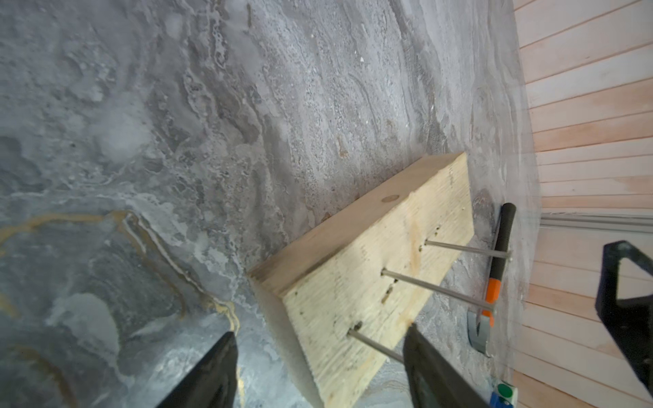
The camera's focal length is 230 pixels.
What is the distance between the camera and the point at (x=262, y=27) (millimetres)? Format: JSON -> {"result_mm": 121}
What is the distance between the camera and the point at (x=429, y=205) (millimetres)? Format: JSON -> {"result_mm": 163}
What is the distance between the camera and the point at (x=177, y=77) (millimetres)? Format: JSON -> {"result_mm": 99}
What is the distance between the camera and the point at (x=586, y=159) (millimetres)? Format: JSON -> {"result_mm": 557}
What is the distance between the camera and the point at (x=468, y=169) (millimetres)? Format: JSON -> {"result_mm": 307}
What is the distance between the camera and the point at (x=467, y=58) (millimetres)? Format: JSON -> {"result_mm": 285}
